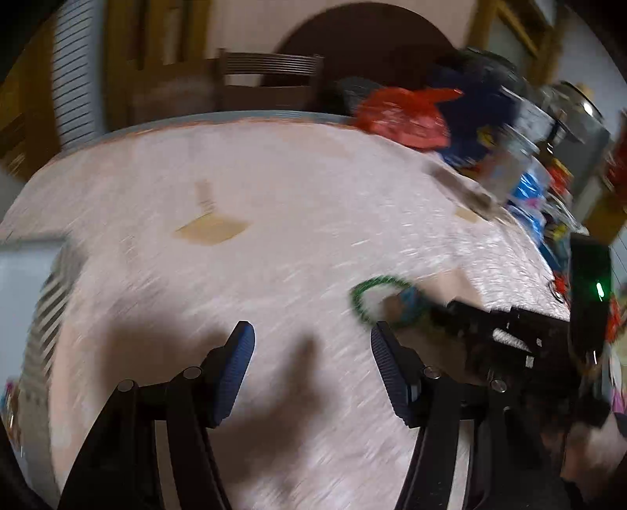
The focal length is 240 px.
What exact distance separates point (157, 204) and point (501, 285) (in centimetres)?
43.6

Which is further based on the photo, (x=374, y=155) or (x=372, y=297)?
(x=374, y=155)

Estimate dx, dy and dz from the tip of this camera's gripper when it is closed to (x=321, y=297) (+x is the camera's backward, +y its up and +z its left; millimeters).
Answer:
(-60, 8, -6)

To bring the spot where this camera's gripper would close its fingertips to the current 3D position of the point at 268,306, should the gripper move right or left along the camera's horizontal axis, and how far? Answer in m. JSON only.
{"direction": "left", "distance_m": 0.034}

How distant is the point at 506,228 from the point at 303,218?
38.3 cm

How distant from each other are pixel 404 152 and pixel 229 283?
1.413ft

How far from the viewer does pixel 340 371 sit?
15.4 centimetres

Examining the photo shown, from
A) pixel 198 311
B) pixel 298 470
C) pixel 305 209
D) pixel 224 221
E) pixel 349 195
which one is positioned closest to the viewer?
pixel 298 470

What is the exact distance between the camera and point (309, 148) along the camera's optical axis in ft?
1.20

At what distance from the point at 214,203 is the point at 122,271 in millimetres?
121

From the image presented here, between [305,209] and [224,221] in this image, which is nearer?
[224,221]

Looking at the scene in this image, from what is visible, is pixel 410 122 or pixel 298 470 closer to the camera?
pixel 298 470

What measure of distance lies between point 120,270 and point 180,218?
8.3 cm

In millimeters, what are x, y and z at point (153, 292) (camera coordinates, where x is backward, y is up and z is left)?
(-160, -23, 128)

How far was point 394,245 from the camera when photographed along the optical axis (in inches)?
9.79

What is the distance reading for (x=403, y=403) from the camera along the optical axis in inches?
2.74

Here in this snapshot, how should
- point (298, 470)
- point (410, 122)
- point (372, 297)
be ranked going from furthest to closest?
point (410, 122)
point (372, 297)
point (298, 470)

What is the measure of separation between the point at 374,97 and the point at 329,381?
1.880 feet

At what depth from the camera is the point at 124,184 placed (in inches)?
9.28

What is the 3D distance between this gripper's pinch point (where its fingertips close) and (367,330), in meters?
0.07

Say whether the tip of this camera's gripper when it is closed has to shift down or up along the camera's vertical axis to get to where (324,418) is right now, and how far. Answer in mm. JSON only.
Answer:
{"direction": "down", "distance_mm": 63}

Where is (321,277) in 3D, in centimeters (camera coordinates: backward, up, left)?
(-20.3, -1.2, -0.6)

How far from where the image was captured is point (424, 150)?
1.592 ft

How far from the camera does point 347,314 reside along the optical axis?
18.4 cm

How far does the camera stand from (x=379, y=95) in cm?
44.8

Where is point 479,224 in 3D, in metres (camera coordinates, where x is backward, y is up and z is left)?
(-0.333, 0.065, -0.279)

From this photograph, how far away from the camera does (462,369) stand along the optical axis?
166 mm
